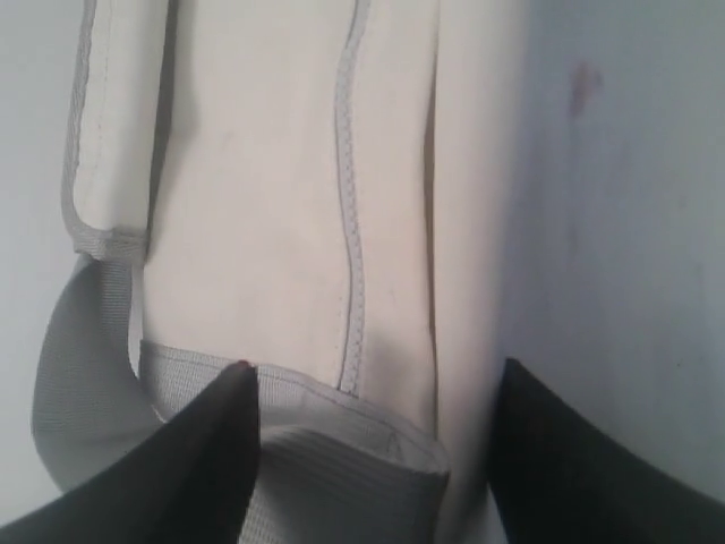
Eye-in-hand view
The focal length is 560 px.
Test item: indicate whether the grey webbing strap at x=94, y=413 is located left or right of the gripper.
left
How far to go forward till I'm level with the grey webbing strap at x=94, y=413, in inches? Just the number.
0.7
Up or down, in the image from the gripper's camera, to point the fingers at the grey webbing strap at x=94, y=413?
down
